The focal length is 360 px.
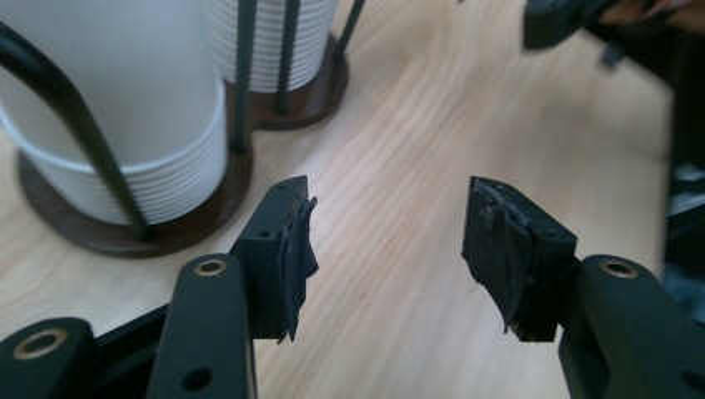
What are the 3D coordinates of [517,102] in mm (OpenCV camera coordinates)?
(143, -84, 311)

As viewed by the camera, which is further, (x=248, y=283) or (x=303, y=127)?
(x=303, y=127)

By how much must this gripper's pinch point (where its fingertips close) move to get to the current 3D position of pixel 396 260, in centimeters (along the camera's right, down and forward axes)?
(1.6, 2.7, 9.5)

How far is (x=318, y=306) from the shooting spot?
184 millimetres

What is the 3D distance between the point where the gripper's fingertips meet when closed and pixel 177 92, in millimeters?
80

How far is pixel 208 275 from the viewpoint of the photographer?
0.069m

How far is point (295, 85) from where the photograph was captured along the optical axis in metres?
0.226

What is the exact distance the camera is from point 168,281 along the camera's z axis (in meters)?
0.170

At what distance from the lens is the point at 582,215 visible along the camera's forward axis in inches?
10.62

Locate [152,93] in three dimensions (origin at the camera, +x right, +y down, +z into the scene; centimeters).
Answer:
(-6.1, -3.2, 10.9)

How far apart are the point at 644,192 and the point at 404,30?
0.810 feet

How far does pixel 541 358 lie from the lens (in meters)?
0.207

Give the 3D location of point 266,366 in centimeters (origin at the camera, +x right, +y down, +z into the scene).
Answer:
(-3.9, 7.7, 16.5)

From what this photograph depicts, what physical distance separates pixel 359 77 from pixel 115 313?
0.691 feet

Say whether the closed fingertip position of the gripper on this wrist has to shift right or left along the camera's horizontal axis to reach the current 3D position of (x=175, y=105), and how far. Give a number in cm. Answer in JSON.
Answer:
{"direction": "left", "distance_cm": 6.9}

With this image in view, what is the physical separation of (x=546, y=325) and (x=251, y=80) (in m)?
0.194

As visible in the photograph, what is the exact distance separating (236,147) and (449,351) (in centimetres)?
15.9

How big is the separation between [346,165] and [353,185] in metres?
0.015

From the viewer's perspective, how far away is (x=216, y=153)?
0.163m

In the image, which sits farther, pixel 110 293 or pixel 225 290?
pixel 110 293

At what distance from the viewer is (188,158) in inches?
5.53

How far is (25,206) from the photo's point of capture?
0.167 m

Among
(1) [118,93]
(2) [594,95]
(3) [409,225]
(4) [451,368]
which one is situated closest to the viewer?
(1) [118,93]

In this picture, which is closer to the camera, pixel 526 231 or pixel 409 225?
pixel 526 231

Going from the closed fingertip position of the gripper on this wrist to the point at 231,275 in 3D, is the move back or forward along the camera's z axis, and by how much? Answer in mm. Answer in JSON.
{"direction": "back", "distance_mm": 45}

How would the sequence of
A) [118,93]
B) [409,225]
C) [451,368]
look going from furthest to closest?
[409,225] > [451,368] > [118,93]

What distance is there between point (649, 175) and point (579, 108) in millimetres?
83
